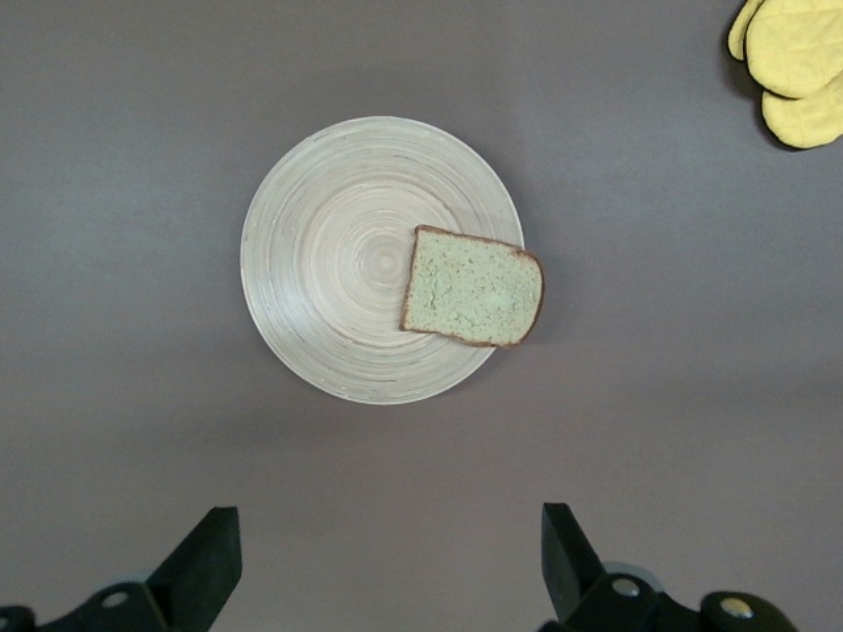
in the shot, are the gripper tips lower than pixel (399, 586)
No.

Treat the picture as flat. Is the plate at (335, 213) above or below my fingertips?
The plate at (335, 213) appears above the fingertips in the picture.

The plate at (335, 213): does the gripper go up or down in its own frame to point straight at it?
Move up.

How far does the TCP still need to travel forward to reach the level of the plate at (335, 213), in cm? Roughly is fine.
Approx. 40 cm.

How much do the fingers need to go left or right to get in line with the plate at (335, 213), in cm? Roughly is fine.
Around 9 cm left.

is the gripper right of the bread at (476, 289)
no

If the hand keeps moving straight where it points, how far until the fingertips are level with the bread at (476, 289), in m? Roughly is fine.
Still 0.37 m.

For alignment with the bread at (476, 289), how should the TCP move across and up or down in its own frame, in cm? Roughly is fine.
The gripper should go 6 cm right and 6 cm up.

